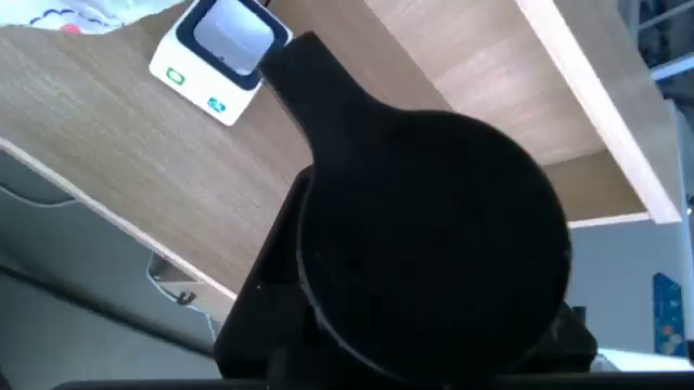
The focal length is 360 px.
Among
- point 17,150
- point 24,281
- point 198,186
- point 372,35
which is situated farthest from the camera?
point 24,281

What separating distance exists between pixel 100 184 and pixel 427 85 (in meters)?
0.510

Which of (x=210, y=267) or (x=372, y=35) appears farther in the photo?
(x=372, y=35)

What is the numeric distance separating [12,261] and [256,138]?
74.8 centimetres

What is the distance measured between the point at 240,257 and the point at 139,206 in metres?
0.112

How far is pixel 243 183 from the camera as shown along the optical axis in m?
0.402

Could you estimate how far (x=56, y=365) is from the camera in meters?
0.789

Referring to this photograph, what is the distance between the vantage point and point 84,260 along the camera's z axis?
0.840 metres

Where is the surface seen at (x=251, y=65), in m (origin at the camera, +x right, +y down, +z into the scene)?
(-0.099, -0.131, 0.360)

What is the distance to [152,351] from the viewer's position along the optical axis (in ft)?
2.935

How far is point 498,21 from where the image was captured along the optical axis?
48.1cm

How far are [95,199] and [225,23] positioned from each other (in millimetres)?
210

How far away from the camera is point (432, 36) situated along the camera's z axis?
0.548m

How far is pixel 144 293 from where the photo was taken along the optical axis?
35.70 inches

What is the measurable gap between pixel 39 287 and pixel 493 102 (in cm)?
103.5

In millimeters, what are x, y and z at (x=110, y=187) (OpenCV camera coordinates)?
(-220, -5, 323)

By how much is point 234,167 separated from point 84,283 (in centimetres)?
70.8

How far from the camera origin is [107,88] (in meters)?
0.337

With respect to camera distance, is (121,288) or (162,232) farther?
(121,288)

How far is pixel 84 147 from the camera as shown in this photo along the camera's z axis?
0.317 metres

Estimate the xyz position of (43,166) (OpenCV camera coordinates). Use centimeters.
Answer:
(-26.2, -2.3, 29.9)

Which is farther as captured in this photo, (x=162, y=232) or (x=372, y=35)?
(x=372, y=35)

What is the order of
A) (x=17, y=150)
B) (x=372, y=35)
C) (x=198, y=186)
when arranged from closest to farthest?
(x=17, y=150)
(x=198, y=186)
(x=372, y=35)
